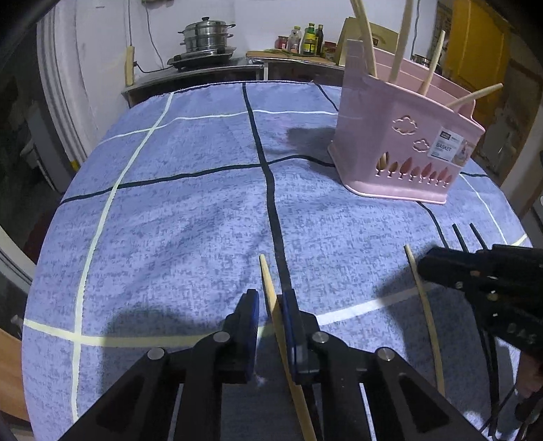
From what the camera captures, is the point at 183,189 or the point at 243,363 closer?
the point at 243,363

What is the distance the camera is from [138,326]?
10.4cm

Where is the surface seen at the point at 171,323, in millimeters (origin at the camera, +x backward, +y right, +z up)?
(-108, -60, -60)

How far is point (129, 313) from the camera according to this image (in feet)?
0.36

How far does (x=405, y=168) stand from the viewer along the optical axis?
0.564ft

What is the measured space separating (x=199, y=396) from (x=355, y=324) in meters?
0.10

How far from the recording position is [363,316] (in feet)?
0.38

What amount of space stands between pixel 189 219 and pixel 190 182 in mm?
48

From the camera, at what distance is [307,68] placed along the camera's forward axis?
1.12m

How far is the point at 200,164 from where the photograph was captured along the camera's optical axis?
20.9 cm

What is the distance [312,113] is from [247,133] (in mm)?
133

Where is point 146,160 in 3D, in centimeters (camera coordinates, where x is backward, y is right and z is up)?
(-21.8, -14.7, 7.4)

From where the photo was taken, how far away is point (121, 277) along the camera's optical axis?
0.12m

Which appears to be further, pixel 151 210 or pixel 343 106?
pixel 343 106

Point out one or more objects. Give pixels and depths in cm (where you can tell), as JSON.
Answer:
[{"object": "pink utensil basket", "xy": [407, 149], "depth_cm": 15.5}, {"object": "blue checked tablecloth", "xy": [191, 212], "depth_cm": 16.2}, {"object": "yellow door", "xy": [473, 41]}, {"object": "wooden chopstick", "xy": [271, 292], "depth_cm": 12.5}, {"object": "steel pot", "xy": [204, 30]}]

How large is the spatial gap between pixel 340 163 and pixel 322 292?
14.0 cm

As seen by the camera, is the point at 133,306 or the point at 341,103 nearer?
the point at 133,306

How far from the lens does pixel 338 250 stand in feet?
0.48
